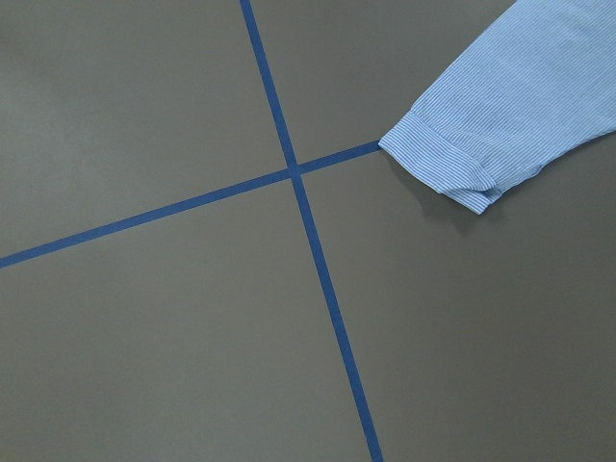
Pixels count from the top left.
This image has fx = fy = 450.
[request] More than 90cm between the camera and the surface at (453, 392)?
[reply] No
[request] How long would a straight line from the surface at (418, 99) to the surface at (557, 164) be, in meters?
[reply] Somewhere around 0.139m.
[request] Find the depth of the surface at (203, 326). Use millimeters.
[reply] 427mm.
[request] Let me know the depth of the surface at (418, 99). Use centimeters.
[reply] I'd say 42.1cm.
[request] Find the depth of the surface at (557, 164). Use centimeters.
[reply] 40.6cm, roughly.
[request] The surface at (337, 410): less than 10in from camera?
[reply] No
